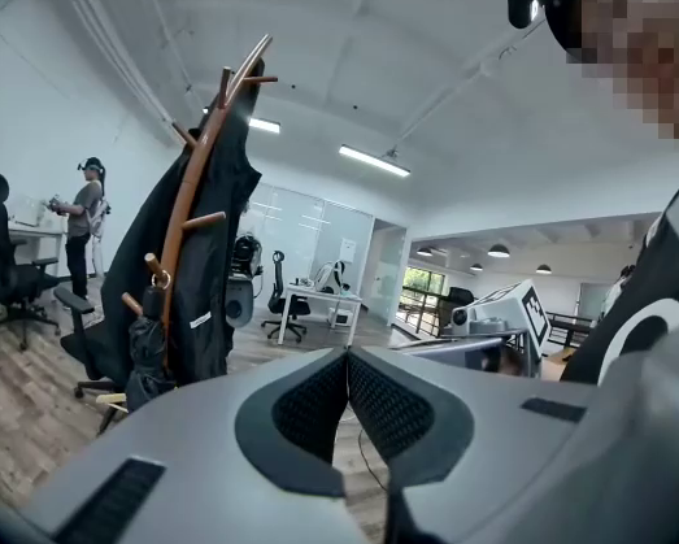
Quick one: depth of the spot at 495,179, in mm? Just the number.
2608
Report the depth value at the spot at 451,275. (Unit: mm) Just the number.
4943
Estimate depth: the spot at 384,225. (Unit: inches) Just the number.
177.3
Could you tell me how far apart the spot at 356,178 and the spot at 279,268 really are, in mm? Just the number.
2641
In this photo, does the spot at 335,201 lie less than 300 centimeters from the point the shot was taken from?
No.
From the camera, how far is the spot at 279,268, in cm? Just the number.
279.6
